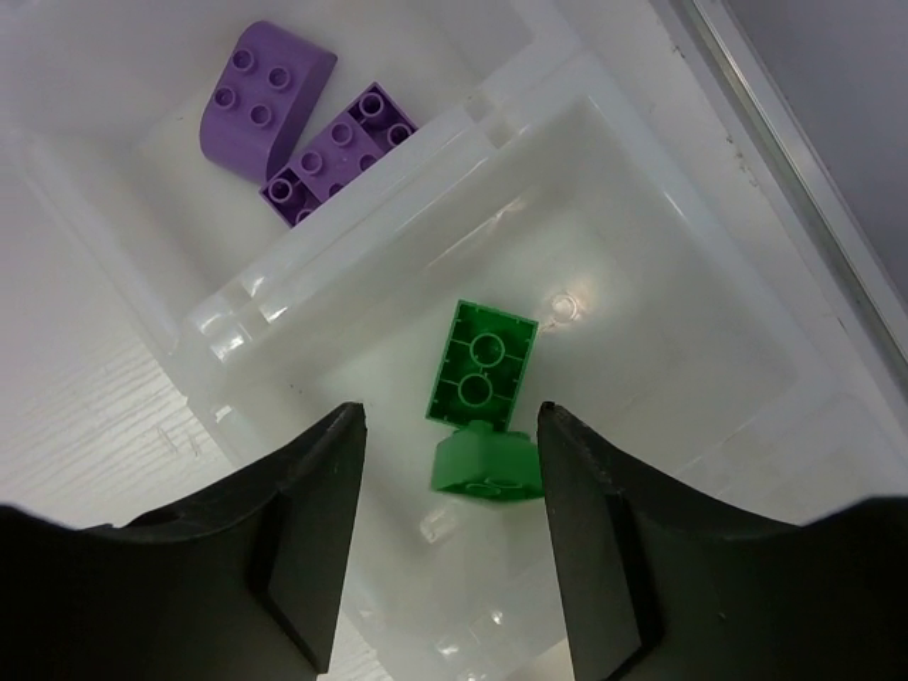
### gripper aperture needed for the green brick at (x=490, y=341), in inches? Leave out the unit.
1.2

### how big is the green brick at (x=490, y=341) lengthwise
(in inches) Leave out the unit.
1.8

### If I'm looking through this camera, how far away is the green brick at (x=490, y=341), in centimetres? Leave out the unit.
21.3

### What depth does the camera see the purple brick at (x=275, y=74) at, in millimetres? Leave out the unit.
217

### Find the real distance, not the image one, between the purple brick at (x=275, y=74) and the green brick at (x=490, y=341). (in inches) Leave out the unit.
5.3

